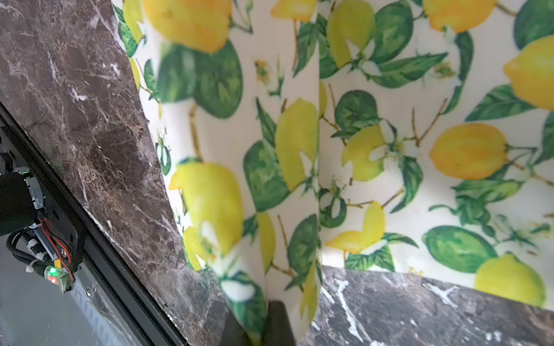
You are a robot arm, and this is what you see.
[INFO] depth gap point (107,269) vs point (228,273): 229 mm
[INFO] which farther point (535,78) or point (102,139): point (102,139)
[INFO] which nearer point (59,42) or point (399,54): point (399,54)
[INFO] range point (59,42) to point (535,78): 342 mm
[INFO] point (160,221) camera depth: 244 mm
